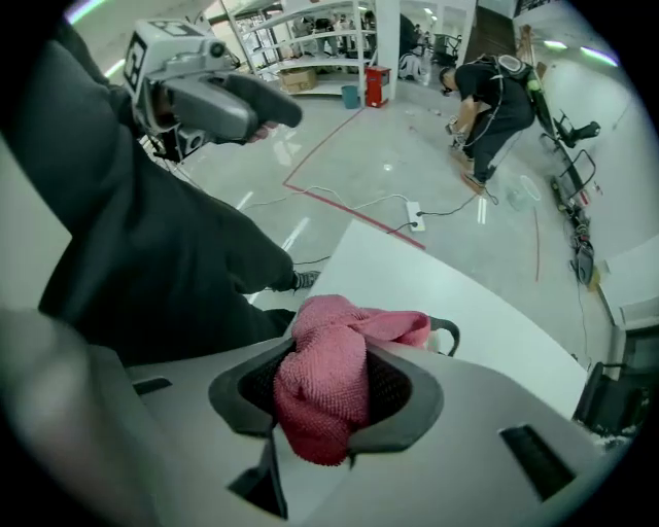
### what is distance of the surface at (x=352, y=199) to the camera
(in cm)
114.7 centimetres

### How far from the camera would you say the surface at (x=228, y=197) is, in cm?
140.1 centimetres

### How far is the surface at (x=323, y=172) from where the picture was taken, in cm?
128.0 centimetres

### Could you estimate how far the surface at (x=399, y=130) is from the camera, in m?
1.347 metres

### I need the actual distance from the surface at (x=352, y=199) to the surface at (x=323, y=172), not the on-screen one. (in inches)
16.0 inches

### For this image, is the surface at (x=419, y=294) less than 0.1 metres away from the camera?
no

